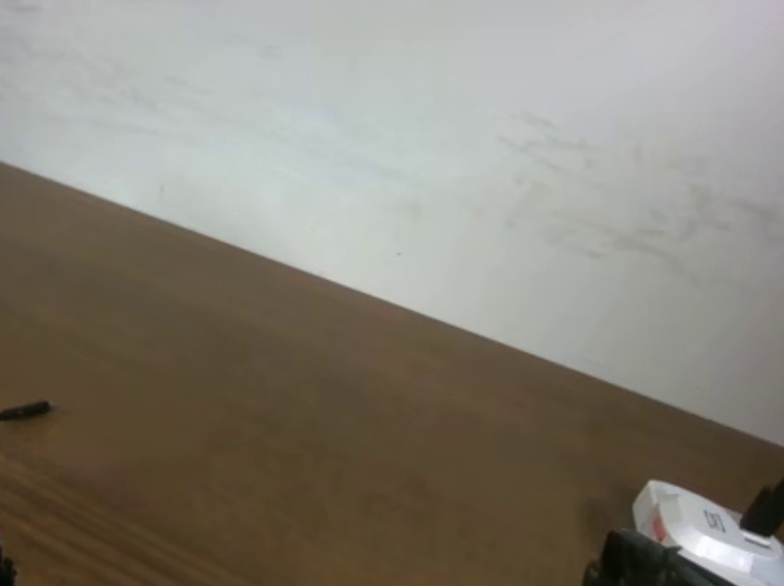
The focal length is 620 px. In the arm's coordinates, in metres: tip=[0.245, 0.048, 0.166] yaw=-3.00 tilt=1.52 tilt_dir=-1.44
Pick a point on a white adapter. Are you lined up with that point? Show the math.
White adapter: pixel (683, 519)
Going straight down, the gripper lands: below the picture
Error right in the picture ≈ 0.236 m
Error up in the picture ≈ 0.182 m
Picture right, in the arm's axes = (cos(yaw), sin(yaw)) = (cos(-3.00), sin(-3.00)) = (-0.990, -0.141)
Picture up, in the arm's axes = (-sin(yaw), cos(yaw)) = (0.141, -0.990)
Move = error right × picture right + error up × picture up = 0.236 × (-0.990, -0.141) + 0.182 × (0.141, -0.990) = (-0.208, -0.213) m
Goal = tip + move = (0.245, 0.048) + (-0.208, -0.213) = (0.037, -0.165) m
Distance to move = √((-0.208)² + (-0.213)²) = 0.298 m
Lined up (within 0.02 m)? 0.298 ≥ 0.02, so no
